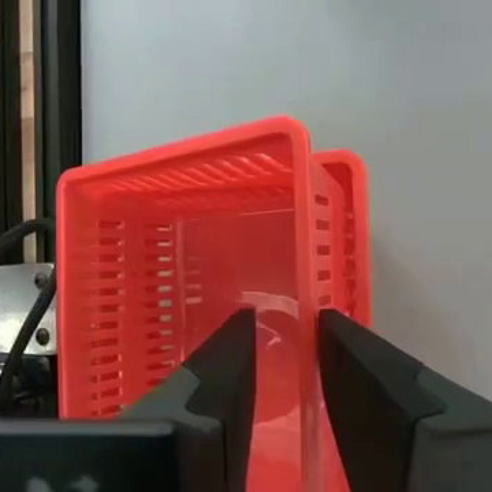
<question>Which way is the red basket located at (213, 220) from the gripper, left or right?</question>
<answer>left</answer>
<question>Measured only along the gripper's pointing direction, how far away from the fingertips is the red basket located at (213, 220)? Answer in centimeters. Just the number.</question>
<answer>8.7</answer>
